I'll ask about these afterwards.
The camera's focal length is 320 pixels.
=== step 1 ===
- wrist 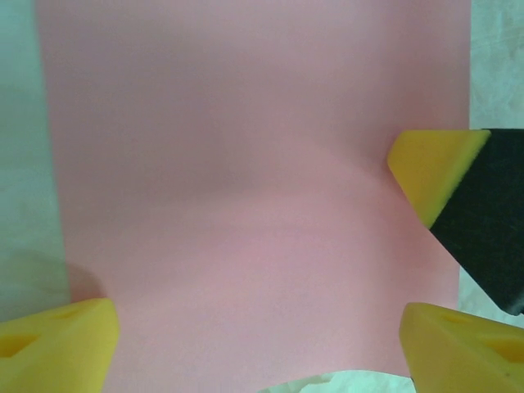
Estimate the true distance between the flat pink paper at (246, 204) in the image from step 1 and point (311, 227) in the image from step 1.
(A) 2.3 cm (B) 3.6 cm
(B) 3.6 cm
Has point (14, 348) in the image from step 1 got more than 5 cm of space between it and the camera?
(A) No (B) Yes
(B) Yes
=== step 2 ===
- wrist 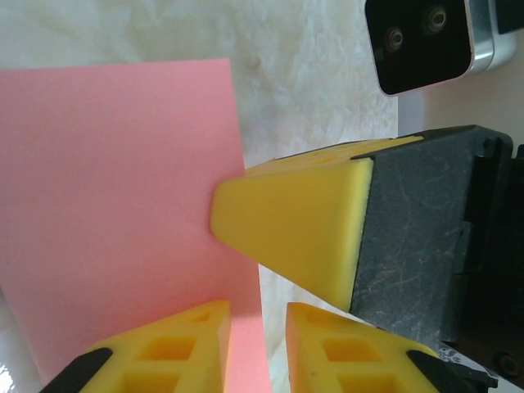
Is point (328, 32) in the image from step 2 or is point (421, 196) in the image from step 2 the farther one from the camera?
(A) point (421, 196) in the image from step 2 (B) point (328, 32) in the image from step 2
(B) point (328, 32) in the image from step 2
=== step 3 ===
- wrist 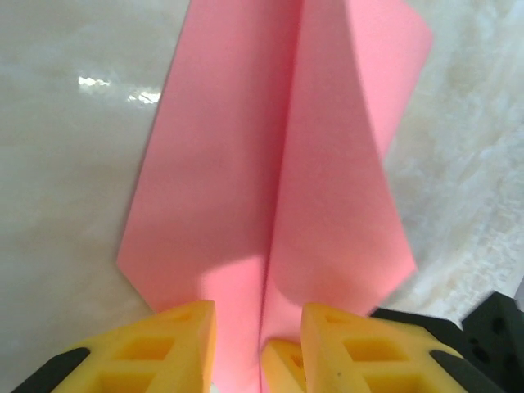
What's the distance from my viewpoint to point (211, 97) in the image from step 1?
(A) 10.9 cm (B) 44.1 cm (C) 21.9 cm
(A) 10.9 cm
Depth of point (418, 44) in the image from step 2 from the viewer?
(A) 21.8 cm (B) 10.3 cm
(B) 10.3 cm
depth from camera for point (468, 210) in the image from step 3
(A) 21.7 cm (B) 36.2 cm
(A) 21.7 cm
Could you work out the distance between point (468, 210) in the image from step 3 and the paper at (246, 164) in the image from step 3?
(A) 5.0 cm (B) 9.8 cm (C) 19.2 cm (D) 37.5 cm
(C) 19.2 cm
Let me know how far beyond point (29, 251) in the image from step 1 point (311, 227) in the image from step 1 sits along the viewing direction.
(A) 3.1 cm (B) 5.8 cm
(B) 5.8 cm
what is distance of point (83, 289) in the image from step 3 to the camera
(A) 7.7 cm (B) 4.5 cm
(A) 7.7 cm
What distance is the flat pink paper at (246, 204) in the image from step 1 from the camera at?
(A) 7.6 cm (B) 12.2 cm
(B) 12.2 cm
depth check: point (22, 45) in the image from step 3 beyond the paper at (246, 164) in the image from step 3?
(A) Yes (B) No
(B) No
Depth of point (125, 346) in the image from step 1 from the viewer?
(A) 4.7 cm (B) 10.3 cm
(B) 10.3 cm
